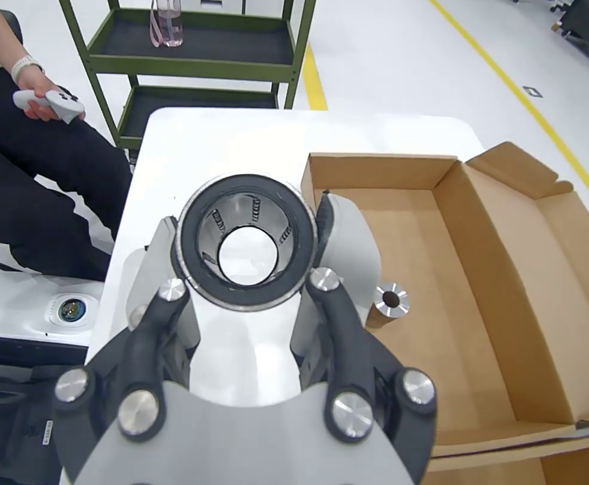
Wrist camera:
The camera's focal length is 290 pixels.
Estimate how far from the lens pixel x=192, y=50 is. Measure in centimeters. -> 82.3 centimeters
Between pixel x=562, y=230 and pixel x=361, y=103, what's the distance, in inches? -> 47.4 inches
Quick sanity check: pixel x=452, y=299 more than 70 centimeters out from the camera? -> nope
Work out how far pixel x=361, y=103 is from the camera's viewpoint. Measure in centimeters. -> 143.3 centimeters
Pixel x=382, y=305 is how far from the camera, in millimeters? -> 302 millimeters
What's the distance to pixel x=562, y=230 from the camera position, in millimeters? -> 453 millimeters
